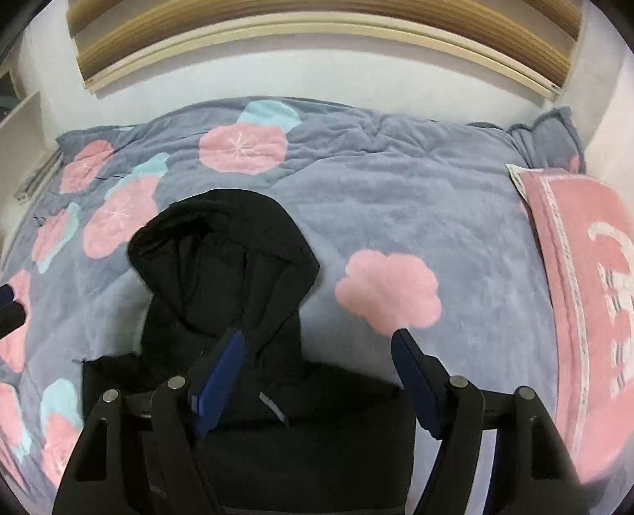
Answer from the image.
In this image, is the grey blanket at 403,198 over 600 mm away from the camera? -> no
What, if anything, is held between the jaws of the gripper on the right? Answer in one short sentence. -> Nothing is held between the right gripper's jaws, which are open.
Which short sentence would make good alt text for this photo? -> A black hooded garment lies on a grey-blue bed cover with pink flowers, with dark gripper jaws in the foreground.
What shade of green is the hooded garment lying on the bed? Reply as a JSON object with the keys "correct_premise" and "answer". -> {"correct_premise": false, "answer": "The hooded garment is black, not green."}
